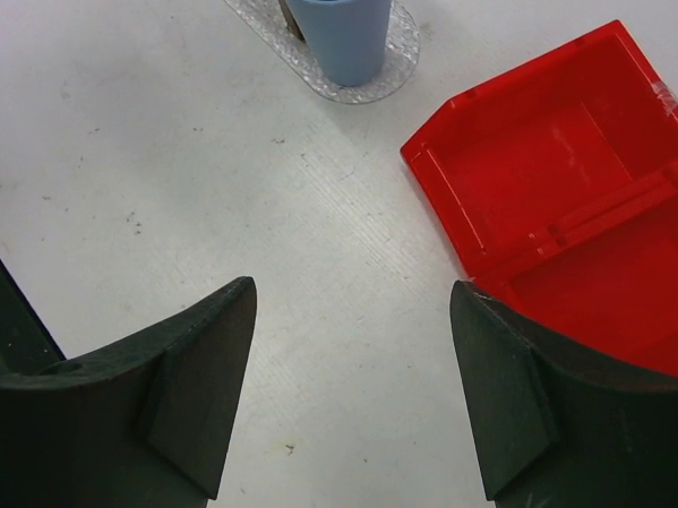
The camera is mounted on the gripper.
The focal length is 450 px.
If the end effector travels 37 cm straight along where it's pointed, does it stop short of the round blue cup?
a) Yes b) No
b) No
How far does the camera sit from the red two-compartment bin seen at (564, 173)?
a) 20.1 cm b) 38.1 cm
b) 38.1 cm
How far is the round blue cup laterally from where the fingertips are?
1.1 cm to the left
